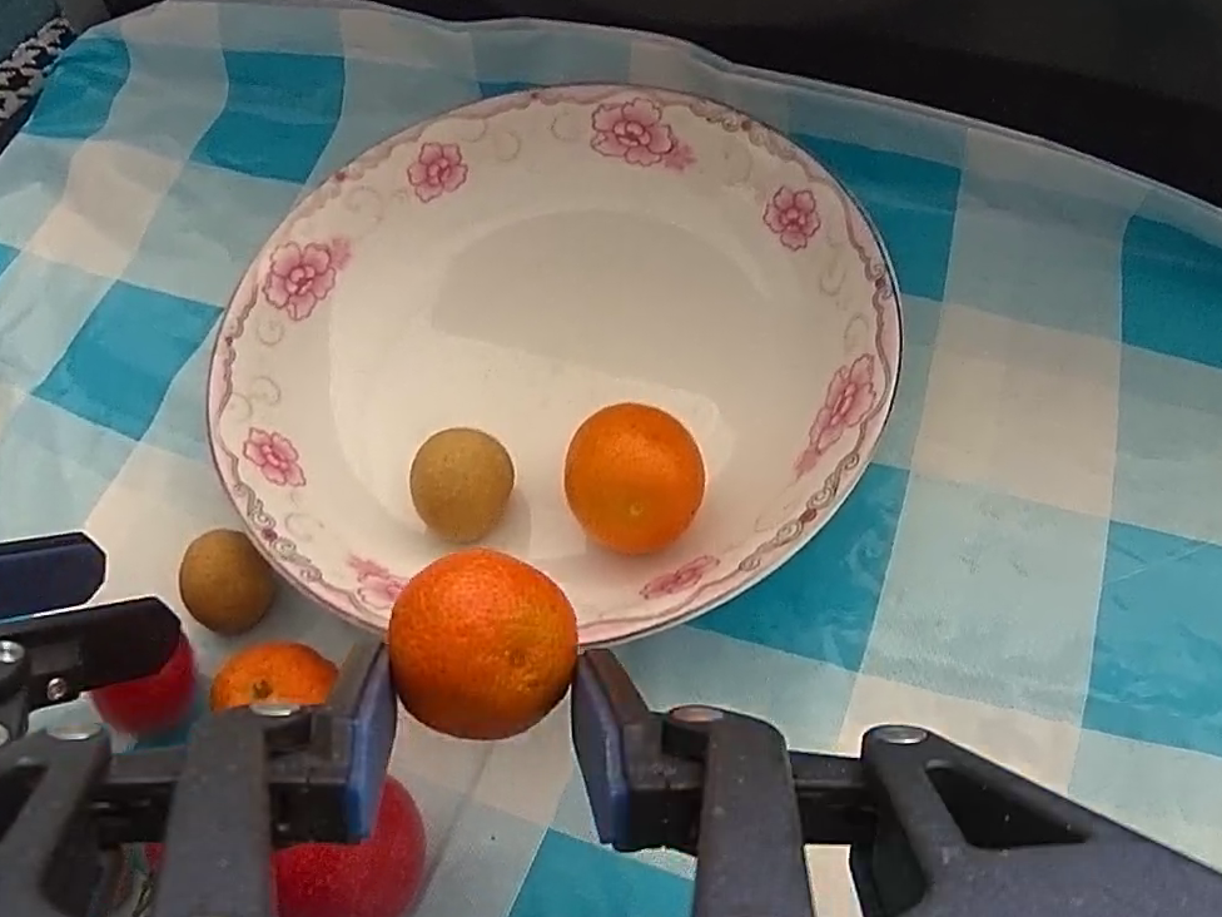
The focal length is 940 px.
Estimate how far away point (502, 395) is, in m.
0.259
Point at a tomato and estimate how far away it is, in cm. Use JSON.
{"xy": [153, 703], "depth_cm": 21.7}
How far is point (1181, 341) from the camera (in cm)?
21.3
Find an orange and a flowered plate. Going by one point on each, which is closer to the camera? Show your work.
Orange: at (480, 634), depth ≈ 13.4 cm
Flowered plate: at (528, 261), depth ≈ 27.9 cm
Compare the depths: 13.4 < 27.9
Closer: orange
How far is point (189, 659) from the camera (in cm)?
22.3
